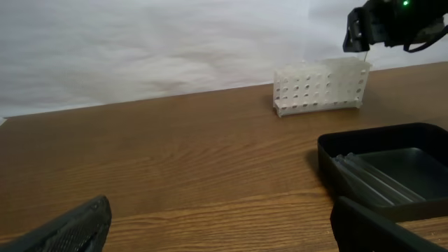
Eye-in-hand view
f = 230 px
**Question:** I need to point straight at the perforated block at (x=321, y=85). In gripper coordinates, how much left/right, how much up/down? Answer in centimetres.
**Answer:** 19.3 right; 5.3 down

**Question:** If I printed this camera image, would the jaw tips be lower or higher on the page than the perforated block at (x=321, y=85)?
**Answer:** lower

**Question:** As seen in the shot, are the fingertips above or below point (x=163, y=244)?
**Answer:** above

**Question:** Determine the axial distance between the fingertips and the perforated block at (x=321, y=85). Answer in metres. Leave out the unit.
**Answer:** 0.375

